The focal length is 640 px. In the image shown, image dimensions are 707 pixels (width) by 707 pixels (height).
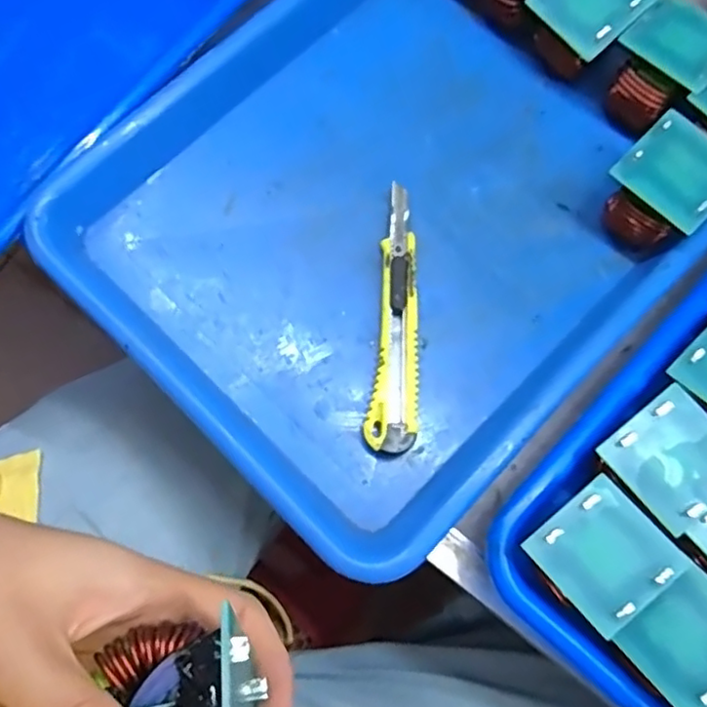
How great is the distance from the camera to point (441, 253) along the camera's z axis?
1.115 feet

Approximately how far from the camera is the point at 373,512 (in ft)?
0.98

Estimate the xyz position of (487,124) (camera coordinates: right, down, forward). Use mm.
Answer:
(74, -128, 367)

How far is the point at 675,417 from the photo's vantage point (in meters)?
0.27

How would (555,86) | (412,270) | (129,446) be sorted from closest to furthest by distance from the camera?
(412,270), (555,86), (129,446)

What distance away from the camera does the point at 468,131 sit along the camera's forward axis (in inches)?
14.40

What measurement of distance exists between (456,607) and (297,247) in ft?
1.02

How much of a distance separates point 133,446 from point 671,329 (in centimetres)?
32.7

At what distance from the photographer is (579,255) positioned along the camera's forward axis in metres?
0.34

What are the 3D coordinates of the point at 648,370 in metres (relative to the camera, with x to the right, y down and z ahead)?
(0.135, 0.008, 0.295)

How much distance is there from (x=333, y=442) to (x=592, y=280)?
160mm

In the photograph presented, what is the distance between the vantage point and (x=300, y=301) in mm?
328

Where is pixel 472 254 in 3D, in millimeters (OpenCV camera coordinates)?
(62, -52, 342)

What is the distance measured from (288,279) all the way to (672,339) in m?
0.19

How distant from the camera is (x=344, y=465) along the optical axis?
30.5 centimetres

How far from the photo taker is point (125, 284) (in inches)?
12.76

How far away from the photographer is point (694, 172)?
30.8 cm

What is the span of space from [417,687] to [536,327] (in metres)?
0.24

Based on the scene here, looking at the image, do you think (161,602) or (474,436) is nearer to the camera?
(161,602)

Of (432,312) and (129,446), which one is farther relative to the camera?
(129,446)

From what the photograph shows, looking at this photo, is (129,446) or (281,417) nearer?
(281,417)

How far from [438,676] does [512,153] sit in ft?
1.04

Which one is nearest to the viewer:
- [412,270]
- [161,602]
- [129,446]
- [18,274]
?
[161,602]
